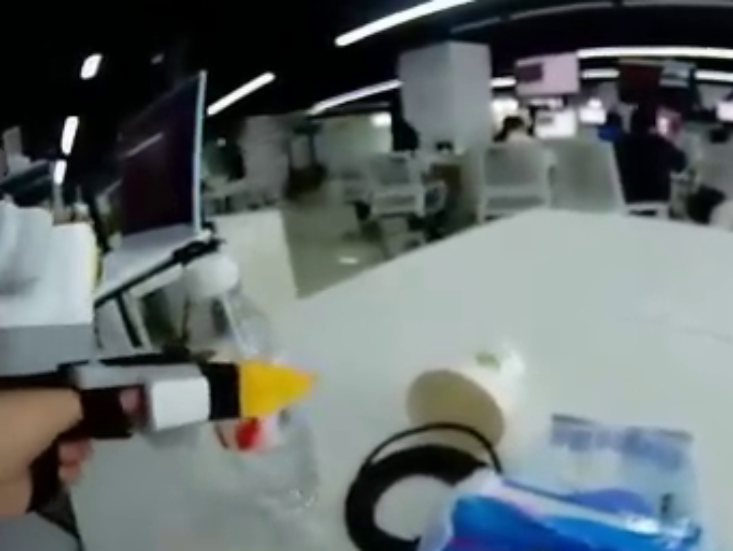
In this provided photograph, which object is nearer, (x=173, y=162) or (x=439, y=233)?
(x=173, y=162)

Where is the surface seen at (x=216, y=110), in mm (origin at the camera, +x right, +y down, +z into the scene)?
(-2209, -2344, 5920)

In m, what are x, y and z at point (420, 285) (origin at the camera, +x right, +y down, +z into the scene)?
(0.082, 0.015, 0.692)

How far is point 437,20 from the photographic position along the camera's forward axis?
5.34 metres

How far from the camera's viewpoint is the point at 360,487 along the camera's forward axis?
27.9 centimetres

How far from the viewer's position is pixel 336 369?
18.74 inches

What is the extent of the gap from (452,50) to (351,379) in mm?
5940

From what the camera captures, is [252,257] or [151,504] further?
[252,257]

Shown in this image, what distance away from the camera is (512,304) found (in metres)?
0.55

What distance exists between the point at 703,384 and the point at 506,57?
20.359 ft

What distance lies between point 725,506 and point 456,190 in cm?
366.4

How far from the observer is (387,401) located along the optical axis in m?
0.40

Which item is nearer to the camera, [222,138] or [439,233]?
[439,233]

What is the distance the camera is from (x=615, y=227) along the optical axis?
0.87m

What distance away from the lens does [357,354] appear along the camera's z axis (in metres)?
0.50

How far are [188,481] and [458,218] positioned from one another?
11.533 ft

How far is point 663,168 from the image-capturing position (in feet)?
6.56

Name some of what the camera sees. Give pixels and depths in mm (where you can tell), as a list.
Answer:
- black cable coil (403,489)
- bottle (284,468): 267 mm
- tape roll (471,390): 285 mm
